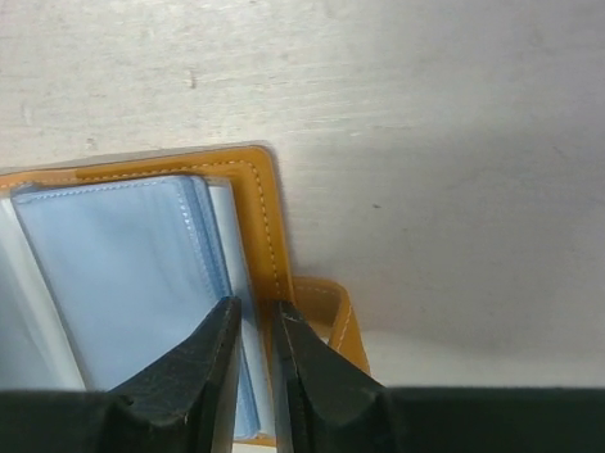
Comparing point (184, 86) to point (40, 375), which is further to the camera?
point (40, 375)

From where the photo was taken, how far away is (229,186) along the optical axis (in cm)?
13.9

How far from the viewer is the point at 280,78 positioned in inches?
5.01

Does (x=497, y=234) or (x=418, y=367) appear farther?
(x=418, y=367)

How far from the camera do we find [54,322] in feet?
0.584

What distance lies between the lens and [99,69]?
5.30 inches

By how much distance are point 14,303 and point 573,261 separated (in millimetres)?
181

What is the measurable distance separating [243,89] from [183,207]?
0.038 m

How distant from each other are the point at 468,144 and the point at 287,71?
0.155ft

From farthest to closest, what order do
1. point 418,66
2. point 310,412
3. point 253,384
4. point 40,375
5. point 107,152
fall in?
point 40,375
point 253,384
point 107,152
point 418,66
point 310,412

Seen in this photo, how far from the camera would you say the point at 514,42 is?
0.377 ft

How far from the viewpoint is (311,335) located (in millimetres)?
109

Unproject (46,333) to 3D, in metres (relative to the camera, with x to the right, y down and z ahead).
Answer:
(-0.096, 0.040, 0.180)

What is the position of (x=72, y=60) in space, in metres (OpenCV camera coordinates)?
(-0.063, -0.045, 0.135)

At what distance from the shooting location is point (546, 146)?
4.83 inches

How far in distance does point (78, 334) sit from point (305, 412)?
13.9cm

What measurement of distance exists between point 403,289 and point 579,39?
7.3cm

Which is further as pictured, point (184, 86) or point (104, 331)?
point (104, 331)

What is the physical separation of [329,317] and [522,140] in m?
0.069

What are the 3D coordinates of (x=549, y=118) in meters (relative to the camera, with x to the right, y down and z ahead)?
(0.056, -0.025, 0.120)

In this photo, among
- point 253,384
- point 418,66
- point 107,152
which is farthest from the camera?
point 253,384

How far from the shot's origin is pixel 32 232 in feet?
0.535

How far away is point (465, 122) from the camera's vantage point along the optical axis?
12.4 cm
